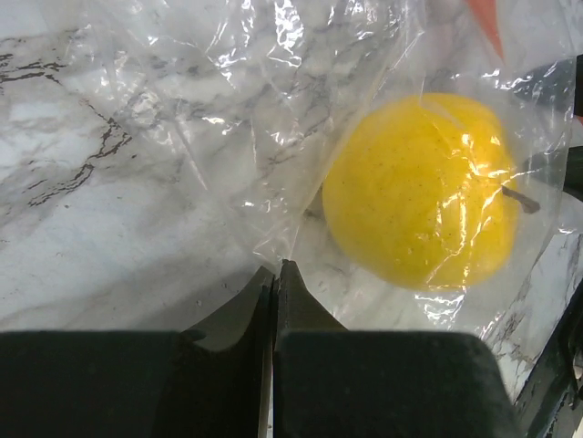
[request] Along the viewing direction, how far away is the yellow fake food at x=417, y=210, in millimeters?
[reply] Roughly 125 millimeters.
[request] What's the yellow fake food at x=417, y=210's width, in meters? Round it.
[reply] Around 0.07 meters across.
